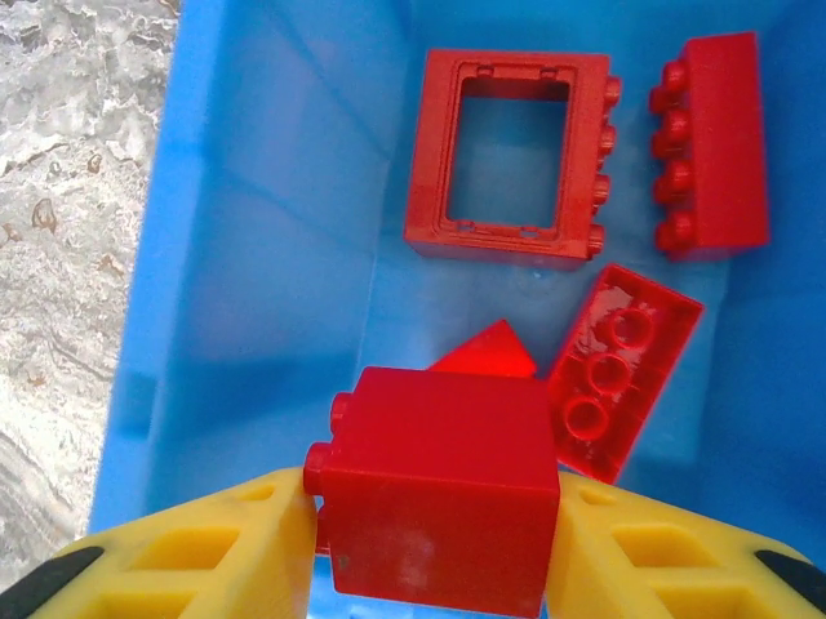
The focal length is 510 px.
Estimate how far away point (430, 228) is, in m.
0.162
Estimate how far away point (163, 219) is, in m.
0.092
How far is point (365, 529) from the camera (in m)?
0.083
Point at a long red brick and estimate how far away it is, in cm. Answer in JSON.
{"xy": [716, 143], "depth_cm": 14.9}
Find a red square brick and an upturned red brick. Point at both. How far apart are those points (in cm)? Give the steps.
Red square brick: at (439, 495), depth ≈ 7.8 cm
Upturned red brick: at (622, 368), depth ≈ 15.7 cm
Offset across the image ≈ 6.1 cm
Depth offset = 15.7 - 7.8 = 7.9 cm
Distance = √(offset across the image² + depth offset²) = √(6.1² + 7.9²) = 10.0 cm
